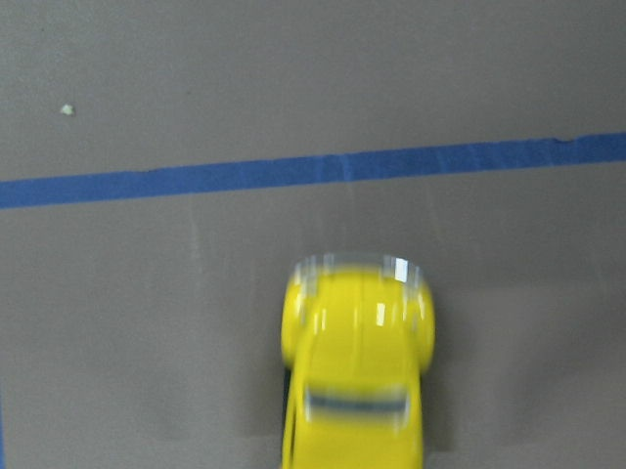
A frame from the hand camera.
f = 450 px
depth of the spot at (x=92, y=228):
6.6 in.
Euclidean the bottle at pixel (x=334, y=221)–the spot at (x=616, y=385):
Bottle not visible.
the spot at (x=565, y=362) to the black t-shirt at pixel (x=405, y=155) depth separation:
No black t-shirt in view.
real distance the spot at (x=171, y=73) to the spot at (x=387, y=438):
5.6 in.
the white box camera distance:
White box not found.
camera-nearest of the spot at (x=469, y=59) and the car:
The car.
